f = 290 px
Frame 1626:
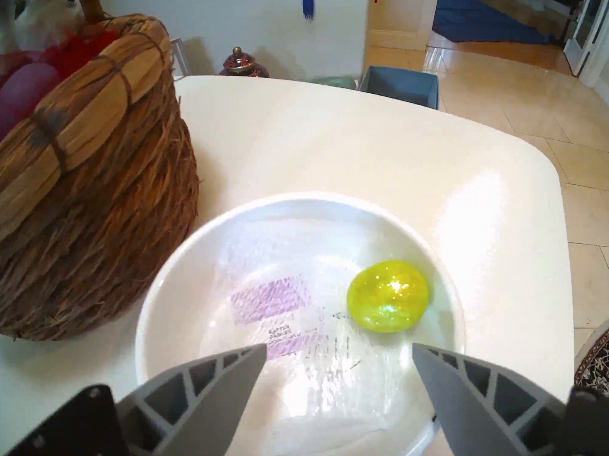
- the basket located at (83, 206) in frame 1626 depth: 111 mm
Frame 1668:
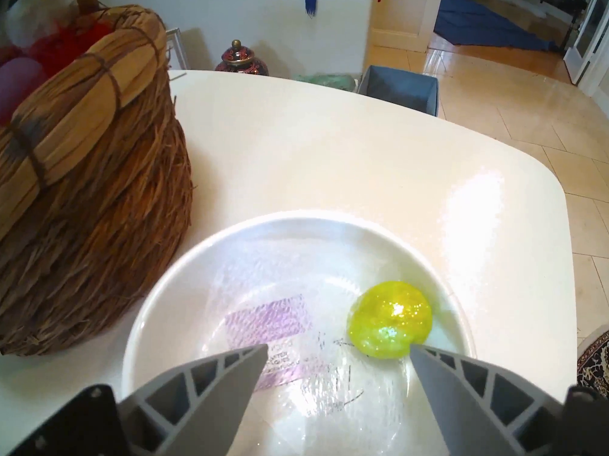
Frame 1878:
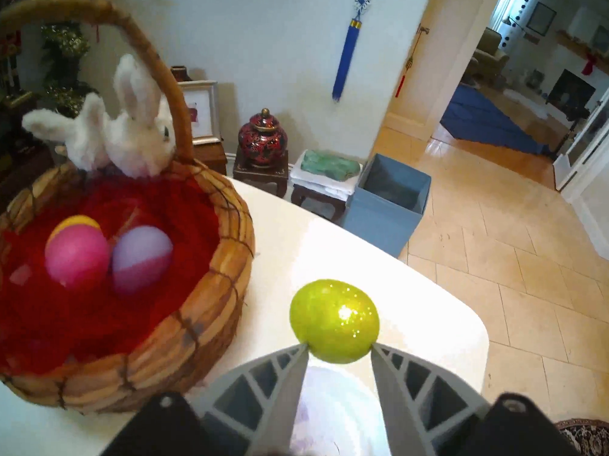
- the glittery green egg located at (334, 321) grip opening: 38 mm
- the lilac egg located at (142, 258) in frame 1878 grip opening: 43 mm
